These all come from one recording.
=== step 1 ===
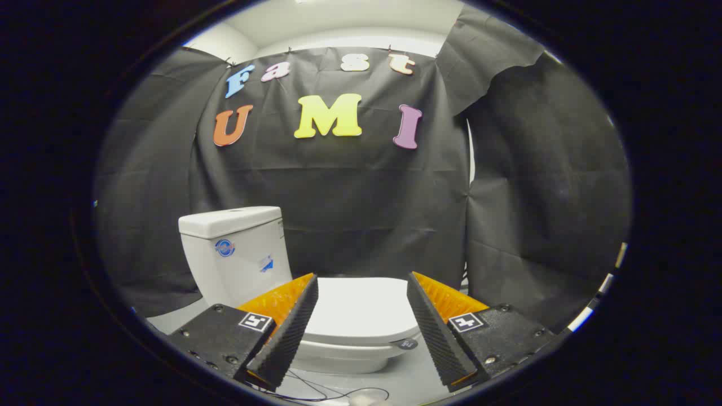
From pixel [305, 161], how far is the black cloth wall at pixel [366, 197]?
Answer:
It comes to 440 millimetres.
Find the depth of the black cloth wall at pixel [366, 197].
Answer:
Roughly 1067 millimetres from the viewpoint.
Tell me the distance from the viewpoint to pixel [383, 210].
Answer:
That's 1083 millimetres.
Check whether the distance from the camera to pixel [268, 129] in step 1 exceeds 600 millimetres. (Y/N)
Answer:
Y
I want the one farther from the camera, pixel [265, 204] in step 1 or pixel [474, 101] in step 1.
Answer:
Pixel [265, 204] in step 1 is the farther one.
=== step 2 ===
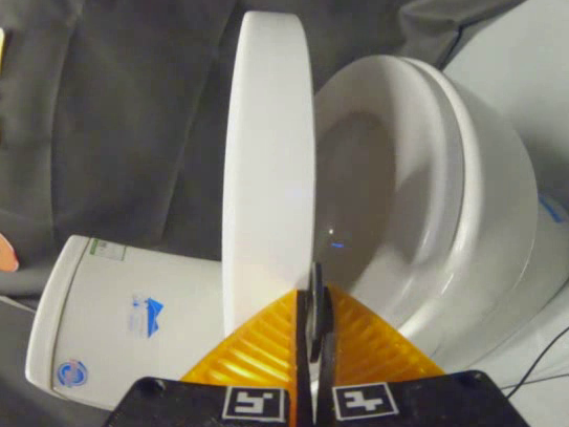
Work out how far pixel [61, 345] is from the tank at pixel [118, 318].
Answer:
They're about 118 millimetres apart.
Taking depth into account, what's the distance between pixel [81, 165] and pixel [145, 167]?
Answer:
~216 millimetres
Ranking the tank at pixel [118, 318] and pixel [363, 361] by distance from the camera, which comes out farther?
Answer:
The tank at pixel [118, 318] is the more distant one.
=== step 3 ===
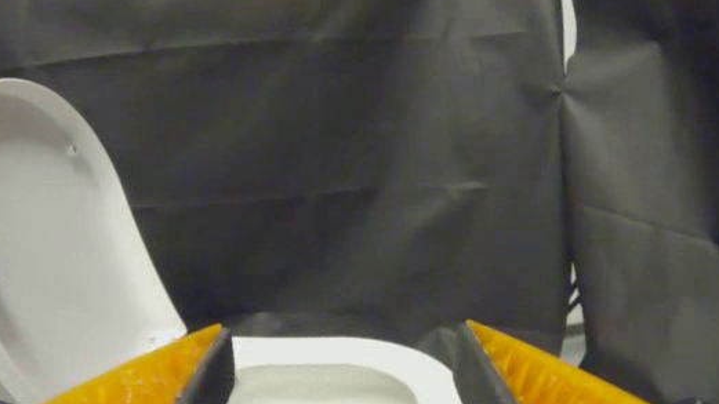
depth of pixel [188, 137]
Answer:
Approximately 998 millimetres.
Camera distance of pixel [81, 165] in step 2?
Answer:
Its depth is about 906 millimetres.
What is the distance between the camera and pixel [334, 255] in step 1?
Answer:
1111 millimetres.
